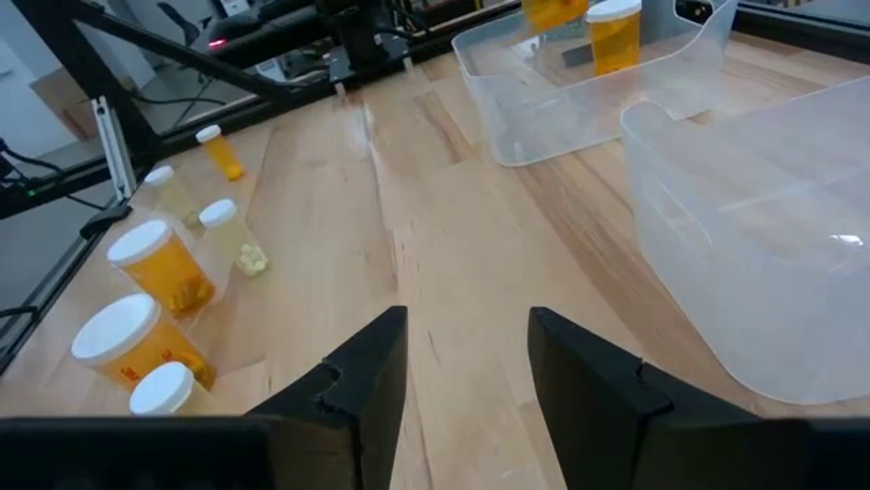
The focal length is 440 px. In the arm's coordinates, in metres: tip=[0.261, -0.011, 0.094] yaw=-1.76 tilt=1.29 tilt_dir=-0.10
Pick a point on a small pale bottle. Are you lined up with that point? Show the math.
Small pale bottle: at (231, 236)
Spot straight below the gripper: below the picture
Error right in the picture: about -0.189 m
Error up in the picture: about 0.192 m
Picture right, in the arm's axes = (cos(yaw), sin(yaw)) = (cos(-1.76), sin(-1.76)) = (-0.188, -0.982)
Picture up, in the arm's axes = (-sin(yaw), cos(yaw)) = (0.982, -0.188)
Move = error right * picture right + error up * picture up = -0.189 * (-0.188, -0.982) + 0.192 * (0.982, -0.188) = (0.224, 0.150) m
New position = tip + move = (0.261, -0.011) + (0.224, 0.150) = (0.485, 0.139) m
Length of the move = sqrt(0.224^2 + 0.150^2) = 0.270 m
Lined up (within 0.02 m)? 0.270 >= 0.02, so no
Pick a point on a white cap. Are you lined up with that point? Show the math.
White cap: at (118, 325)
Spot straight below the gripper: below the picture
Error right in the picture: about -0.201 m
Error up in the picture: about 0.085 m
Picture right, in the arm's axes = (cos(yaw), sin(yaw)) = (cos(-1.76), sin(-1.76)) = (-0.188, -0.982)
Picture up, in the arm's axes = (-sin(yaw), cos(yaw)) = (0.982, -0.188)
Move = error right * picture right + error up * picture up = -0.201 * (-0.188, -0.982) + 0.085 * (0.982, -0.188) = (0.121, 0.181) m
New position = tip + move = (0.261, -0.011) + (0.121, 0.181) = (0.382, 0.170) m
Length of the move = sqrt(0.121^2 + 0.181^2) = 0.218 m
Lined up (within 0.02 m)? 0.218 >= 0.02, so no
